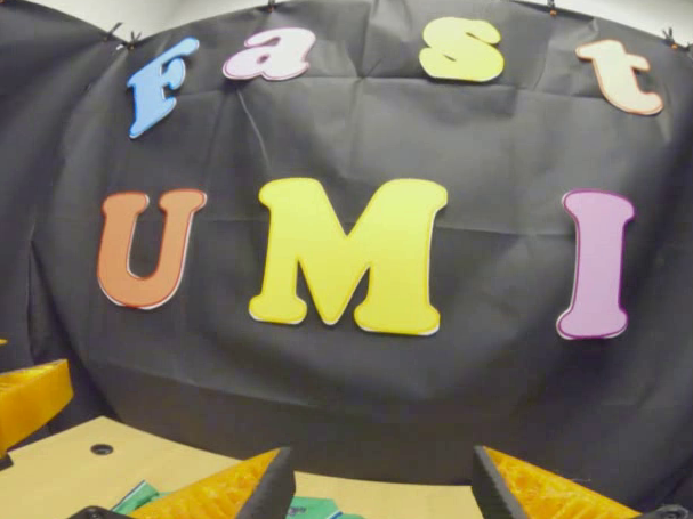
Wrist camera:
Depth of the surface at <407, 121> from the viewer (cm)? Around 70.5 centimetres.
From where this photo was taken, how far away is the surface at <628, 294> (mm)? Roughly 534 millimetres from the viewpoint.
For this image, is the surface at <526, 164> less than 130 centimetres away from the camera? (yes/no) Yes
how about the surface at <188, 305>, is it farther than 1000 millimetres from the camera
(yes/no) No
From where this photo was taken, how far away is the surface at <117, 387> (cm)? Around 69.5 centimetres.
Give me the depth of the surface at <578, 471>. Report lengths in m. Close to 0.515 metres.
